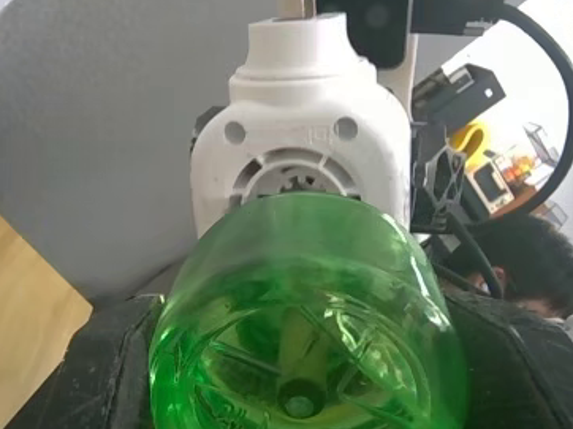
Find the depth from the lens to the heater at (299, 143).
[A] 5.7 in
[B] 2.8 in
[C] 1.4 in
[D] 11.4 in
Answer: A
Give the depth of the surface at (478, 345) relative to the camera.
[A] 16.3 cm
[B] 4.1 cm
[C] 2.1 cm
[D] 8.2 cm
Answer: D
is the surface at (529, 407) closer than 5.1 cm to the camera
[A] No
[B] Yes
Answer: A
